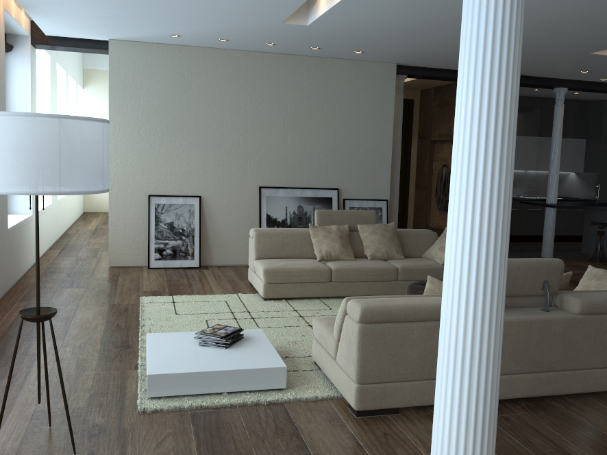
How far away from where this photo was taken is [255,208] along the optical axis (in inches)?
340

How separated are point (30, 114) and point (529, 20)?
495 cm

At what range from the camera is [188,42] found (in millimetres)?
7939

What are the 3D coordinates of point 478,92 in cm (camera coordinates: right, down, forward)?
(46, -35, 158)

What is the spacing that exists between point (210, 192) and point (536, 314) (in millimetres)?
5361

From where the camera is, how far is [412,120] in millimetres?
12194

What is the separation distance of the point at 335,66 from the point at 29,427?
6.57 meters

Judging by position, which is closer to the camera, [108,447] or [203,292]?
[108,447]

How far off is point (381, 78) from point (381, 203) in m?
1.84

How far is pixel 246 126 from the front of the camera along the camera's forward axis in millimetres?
8464

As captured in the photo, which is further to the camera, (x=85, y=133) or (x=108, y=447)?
(x=108, y=447)

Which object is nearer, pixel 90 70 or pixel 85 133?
pixel 85 133

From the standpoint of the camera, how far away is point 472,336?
1.64 metres

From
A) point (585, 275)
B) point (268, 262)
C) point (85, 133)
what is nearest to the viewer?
point (85, 133)

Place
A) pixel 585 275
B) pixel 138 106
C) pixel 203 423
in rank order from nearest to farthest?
pixel 203 423 → pixel 585 275 → pixel 138 106

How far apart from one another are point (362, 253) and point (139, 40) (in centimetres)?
399

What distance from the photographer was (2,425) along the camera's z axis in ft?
11.4

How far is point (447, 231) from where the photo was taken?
169cm

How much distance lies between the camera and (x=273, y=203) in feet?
28.3

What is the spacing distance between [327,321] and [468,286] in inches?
114

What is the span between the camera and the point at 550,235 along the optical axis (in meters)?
10.4

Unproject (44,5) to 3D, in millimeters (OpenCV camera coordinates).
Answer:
(-2614, -2242, 6157)

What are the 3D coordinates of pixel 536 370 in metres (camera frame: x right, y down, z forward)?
(1.54, 0.94, 4.00)
